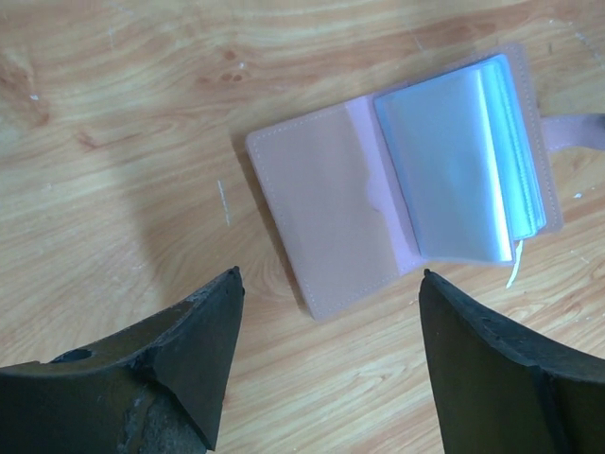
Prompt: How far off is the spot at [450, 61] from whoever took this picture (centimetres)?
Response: 23.9 cm

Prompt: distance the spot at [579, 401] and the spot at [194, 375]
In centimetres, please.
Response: 7.9 cm

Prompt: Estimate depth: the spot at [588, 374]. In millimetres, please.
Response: 59 mm

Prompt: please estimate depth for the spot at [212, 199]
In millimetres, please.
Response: 210 mm

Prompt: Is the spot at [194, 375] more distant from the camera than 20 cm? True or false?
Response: False

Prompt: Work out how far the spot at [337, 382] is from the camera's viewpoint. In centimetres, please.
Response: 23.7 cm

